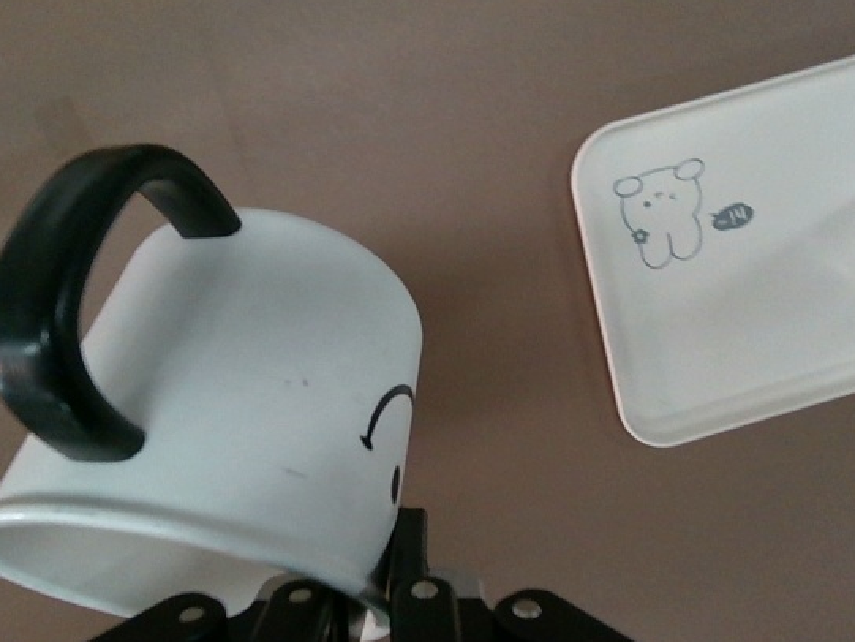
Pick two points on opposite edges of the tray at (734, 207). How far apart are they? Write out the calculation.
Real size ≈ 21.8 cm
Edge pixels: (733, 93), (819, 402)
Size in the image = √((819 - 733)² + (402 - 93)²) = 321 px
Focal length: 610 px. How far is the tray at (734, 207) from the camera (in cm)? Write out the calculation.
Distance from the camera = focal length · real size / size in the image = 610 · 21.8 / 321 = 41.4 cm
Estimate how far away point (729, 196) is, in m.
0.39
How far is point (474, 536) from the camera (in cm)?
42.9
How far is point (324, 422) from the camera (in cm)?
12.0
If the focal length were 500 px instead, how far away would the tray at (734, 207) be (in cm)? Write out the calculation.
Distance from the camera = focal length · real size / size in the image = 500 · 21.8 / 321 = 34.0 cm
